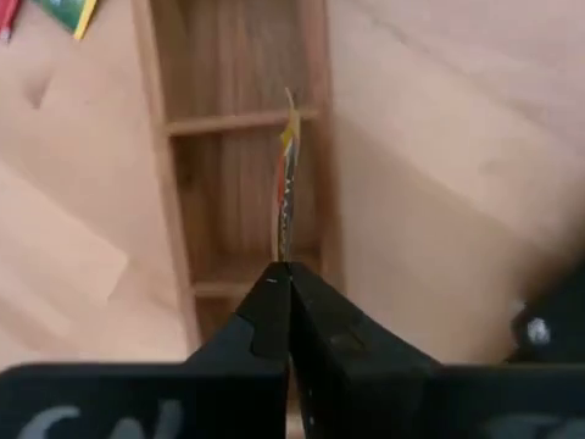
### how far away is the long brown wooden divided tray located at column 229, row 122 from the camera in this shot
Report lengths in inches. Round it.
8 in

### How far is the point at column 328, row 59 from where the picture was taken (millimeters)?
204 mm

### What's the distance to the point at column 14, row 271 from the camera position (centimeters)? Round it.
26 cm

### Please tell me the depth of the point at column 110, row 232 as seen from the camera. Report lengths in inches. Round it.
10 in

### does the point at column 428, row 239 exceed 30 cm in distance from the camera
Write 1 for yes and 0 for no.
0

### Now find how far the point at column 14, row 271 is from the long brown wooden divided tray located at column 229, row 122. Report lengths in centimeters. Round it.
20 cm

